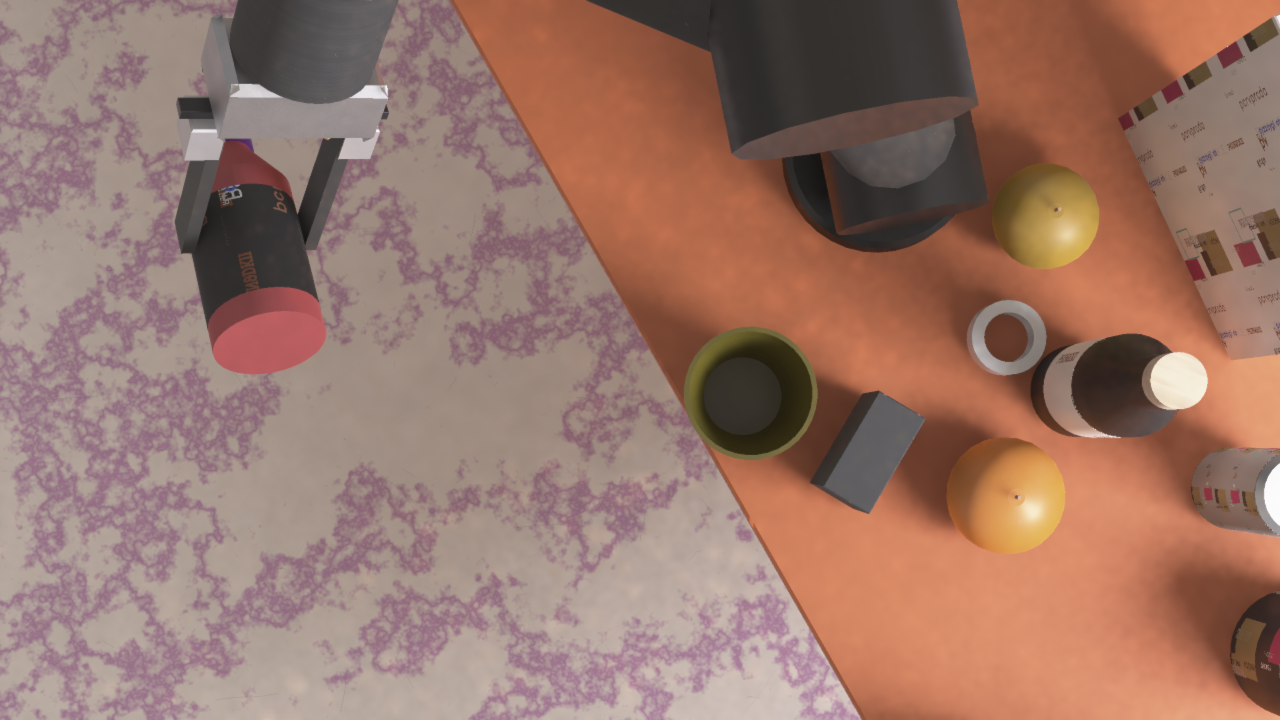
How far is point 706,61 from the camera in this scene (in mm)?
1229

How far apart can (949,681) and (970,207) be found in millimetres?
310

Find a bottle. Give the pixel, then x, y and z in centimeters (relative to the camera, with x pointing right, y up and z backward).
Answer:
(255, 268), at (-19.8, 4.7, -96.9)

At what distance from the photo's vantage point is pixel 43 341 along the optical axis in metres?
2.13

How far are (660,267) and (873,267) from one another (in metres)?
0.14

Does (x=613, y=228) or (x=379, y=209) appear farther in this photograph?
(x=379, y=209)

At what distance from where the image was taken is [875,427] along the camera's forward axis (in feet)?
3.72

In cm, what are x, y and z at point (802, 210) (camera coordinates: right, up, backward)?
(10.4, 9.6, -120.5)

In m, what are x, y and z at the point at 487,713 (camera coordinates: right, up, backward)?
(-0.171, -0.397, -2.111)

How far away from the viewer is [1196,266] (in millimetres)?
1205

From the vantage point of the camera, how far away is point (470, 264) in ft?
6.99

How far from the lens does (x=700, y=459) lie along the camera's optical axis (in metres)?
2.12

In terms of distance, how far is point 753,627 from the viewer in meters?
2.12

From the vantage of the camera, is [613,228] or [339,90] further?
[613,228]

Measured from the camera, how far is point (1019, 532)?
1155 mm

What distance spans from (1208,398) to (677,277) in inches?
13.92

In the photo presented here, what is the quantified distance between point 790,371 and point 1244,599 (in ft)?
1.10

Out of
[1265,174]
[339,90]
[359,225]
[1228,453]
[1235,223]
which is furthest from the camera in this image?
[359,225]
